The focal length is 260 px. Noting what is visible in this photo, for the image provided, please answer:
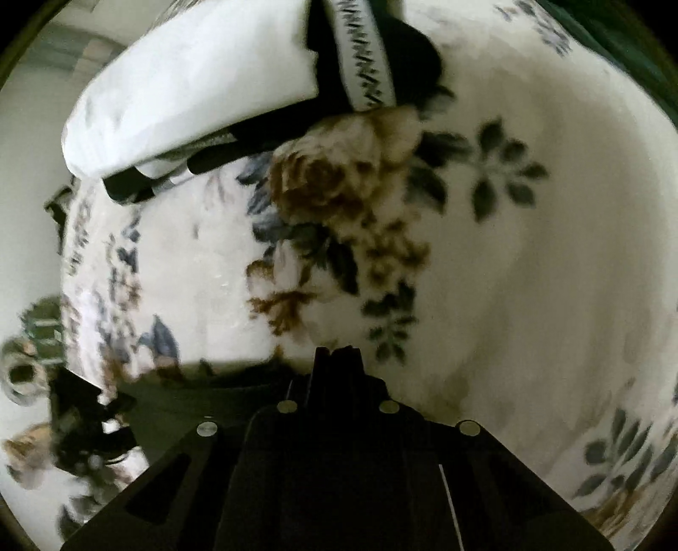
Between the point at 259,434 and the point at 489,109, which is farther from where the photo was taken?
the point at 489,109

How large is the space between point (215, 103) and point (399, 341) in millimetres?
168

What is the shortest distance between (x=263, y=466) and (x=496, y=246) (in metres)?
0.13

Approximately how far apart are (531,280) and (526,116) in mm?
97

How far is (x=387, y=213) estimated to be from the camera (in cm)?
13.3

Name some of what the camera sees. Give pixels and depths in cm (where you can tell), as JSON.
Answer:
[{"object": "patterned band", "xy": [363, 54]}, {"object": "blanket", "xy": [530, 276], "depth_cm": 10.6}]

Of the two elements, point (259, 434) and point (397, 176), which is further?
point (397, 176)

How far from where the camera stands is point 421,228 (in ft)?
0.42

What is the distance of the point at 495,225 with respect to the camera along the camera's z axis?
112 mm

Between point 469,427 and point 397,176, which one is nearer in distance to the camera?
point 469,427

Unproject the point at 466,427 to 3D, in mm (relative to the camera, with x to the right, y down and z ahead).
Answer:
(43, 47, 72)

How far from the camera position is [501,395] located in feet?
0.37

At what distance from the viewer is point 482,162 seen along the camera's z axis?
0.11m

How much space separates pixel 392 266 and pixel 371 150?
0.215 ft

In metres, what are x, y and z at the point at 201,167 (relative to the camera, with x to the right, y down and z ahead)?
(-0.115, -0.100, 0.180)

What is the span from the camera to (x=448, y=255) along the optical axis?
12.3cm

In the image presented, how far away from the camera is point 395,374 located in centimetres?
13.6

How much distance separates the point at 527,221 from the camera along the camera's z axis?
105 millimetres
